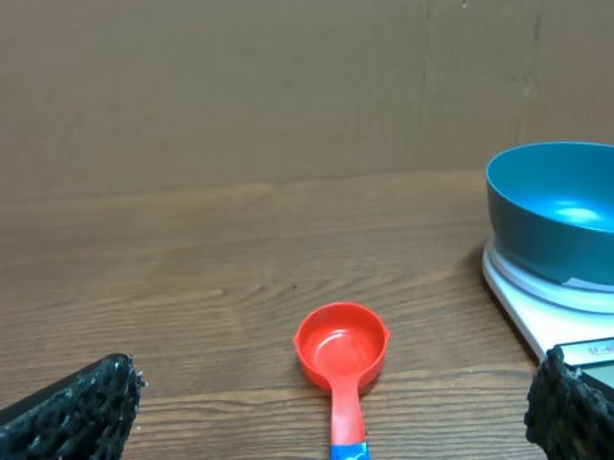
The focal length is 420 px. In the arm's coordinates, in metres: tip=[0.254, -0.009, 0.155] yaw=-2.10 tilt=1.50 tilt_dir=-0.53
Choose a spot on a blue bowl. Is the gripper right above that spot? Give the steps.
Blue bowl: at (608, 212)
Going straight down, the gripper lands: below the picture
Error right in the picture ≈ 0.246 m
Error up in the picture ≈ 0.276 m
Picture right, in the arm's axes = (cos(yaw), sin(yaw)) = (cos(-2.10), sin(-2.10)) = (-0.505, -0.863)
Picture up, in the arm's axes = (-sin(yaw), cos(yaw)) = (0.863, -0.505)
Move = error right × picture right + error up × picture up = 0.246 × (-0.505, -0.863) + 0.276 × (0.863, -0.505) = (0.114, -0.352) m
New position = tip + move = (0.254, -0.009) + (0.114, -0.352) = (0.368, -0.361) m
Length of the move = √(0.114² + (-0.352)²) = 0.370 m
Lined up (within 0.02 m)? 0.370 ≥ 0.02, so no
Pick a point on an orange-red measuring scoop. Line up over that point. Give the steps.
Orange-red measuring scoop: at (343, 334)
Going straight down, the gripper lands: below the picture
Error right in the picture ≈ -0.002 m
Error up in the picture ≈ 0.172 m
Picture right, in the arm's axes = (cos(yaw), sin(yaw)) = (cos(-2.10), sin(-2.10)) = (-0.505, -0.863)
Picture up, in the arm's axes = (-sin(yaw), cos(yaw)) = (0.863, -0.505)
Move = error right × picture right + error up × picture up = -0.002 × (-0.505, -0.863) + 0.172 × (0.863, -0.505) = (0.149, -0.085) m
New position = tip + move = (0.254, -0.009) + (0.149, -0.085) = (0.403, -0.094) m
Length of the move = √(0.149² + (-0.085)²) = 0.172 m
Lined up to begin with (within 0.02 m)? 0.172 ≥ 0.02, so no
